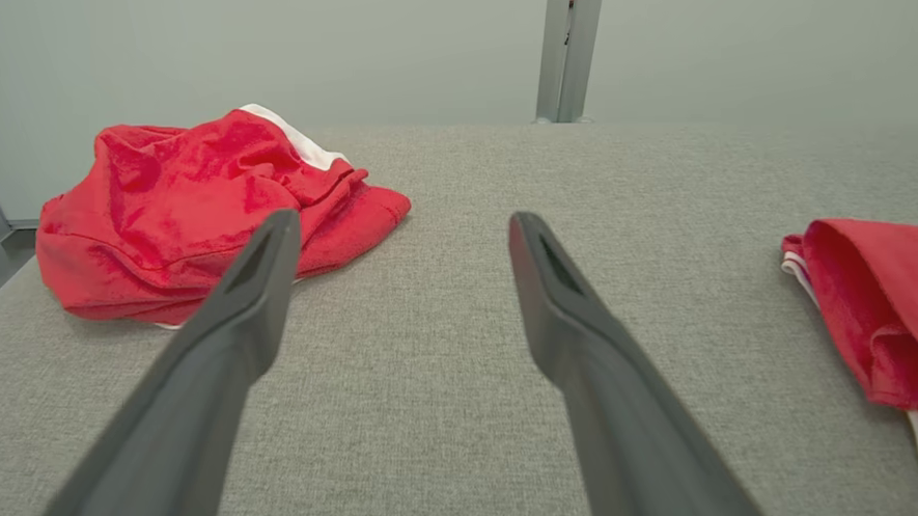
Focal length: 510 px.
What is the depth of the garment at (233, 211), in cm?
28.8
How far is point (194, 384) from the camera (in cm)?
6.7
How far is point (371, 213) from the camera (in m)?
0.31
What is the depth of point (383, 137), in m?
0.46
